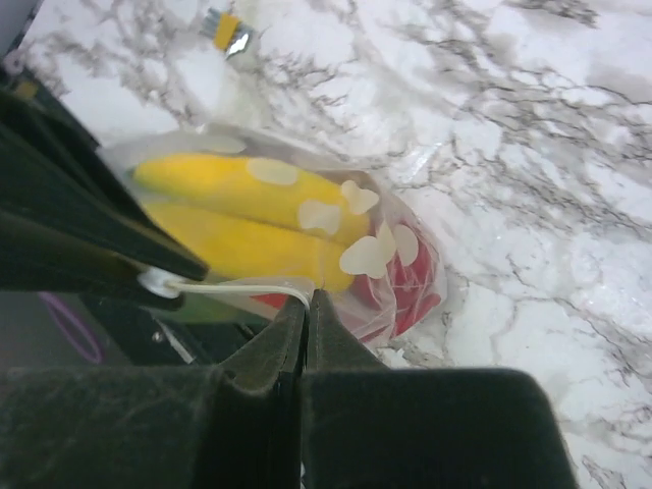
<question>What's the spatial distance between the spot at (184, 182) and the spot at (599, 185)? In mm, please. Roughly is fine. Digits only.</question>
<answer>307</answer>
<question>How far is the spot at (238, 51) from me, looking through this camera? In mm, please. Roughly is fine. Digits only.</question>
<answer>413</answer>
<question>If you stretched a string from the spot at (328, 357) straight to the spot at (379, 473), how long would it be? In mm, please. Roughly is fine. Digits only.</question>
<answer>56</answer>
